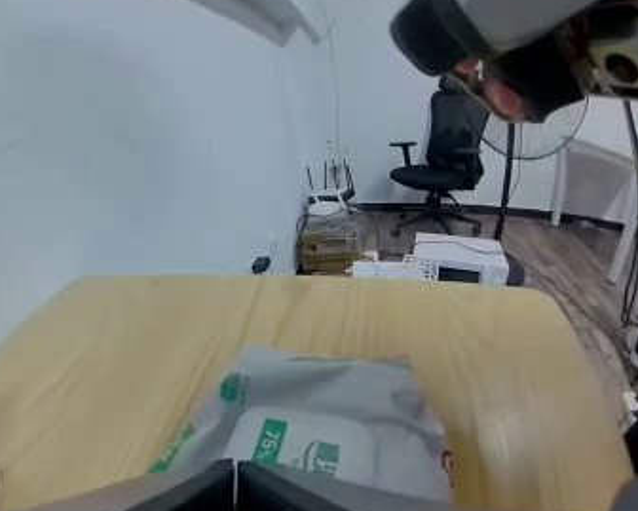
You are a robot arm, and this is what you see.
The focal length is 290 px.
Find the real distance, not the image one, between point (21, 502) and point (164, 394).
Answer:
around 13.0 centimetres
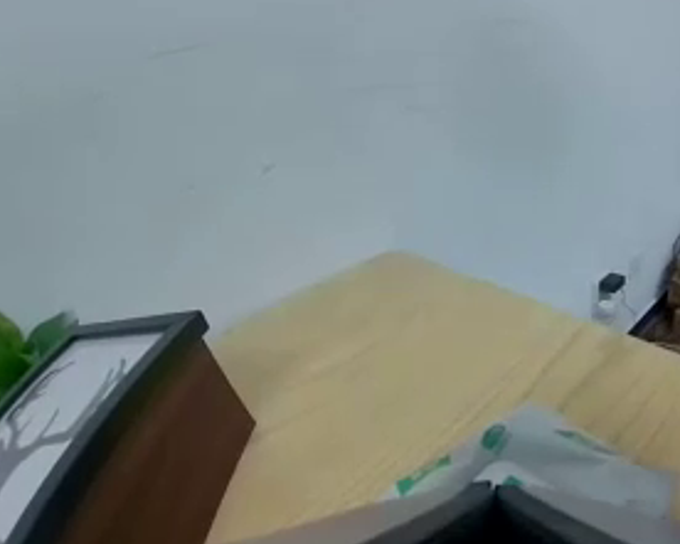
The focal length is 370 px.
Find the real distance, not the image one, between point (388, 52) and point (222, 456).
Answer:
around 50.2 centimetres
